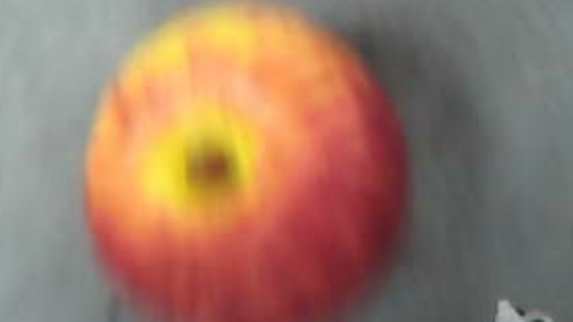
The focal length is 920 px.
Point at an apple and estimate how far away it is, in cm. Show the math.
Pixel: (249, 191)
Opposite edges: (107, 89), (388, 268)
Size in the image = √((388 − 107)² + (268 − 89)²) = 333 px
True size ≈ 6.9 cm
Distance from the camera = focal length × true size ÷ size in the image = 920 × 6.9 ÷ 333 = 19.1 cm
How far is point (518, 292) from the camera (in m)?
0.222
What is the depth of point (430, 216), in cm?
23.0
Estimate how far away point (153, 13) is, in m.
0.259
